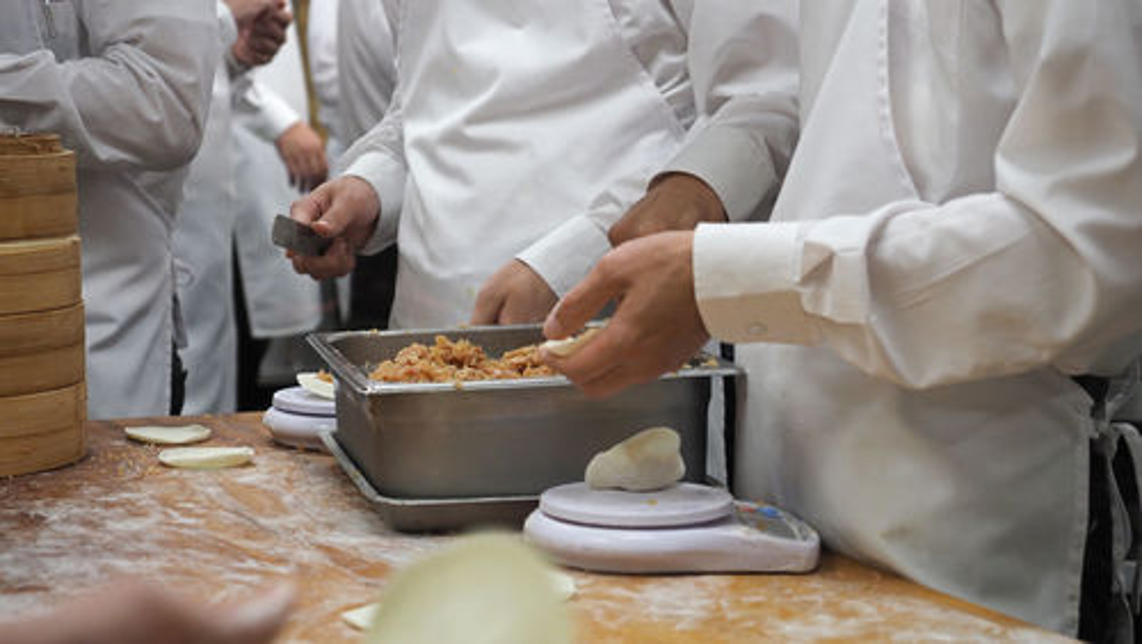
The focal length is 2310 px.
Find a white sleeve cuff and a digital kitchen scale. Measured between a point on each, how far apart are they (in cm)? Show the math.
White sleeve cuff: at (752, 284), depth ≈ 166.8 cm
Digital kitchen scale: at (668, 533), depth ≈ 168.9 cm
Offset in the image plane ≈ 19.1 cm
Depth offset = 168.9 - 166.8 = 2.1 cm
Distance = √(offset in the image plane² + depth offset²) = √(19.1² + 2.1²) = 19.2 cm
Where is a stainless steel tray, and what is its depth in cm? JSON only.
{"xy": [496, 421], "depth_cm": 181.2}
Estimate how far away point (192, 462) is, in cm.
202.4
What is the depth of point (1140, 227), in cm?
157.8
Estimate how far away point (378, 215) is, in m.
2.55
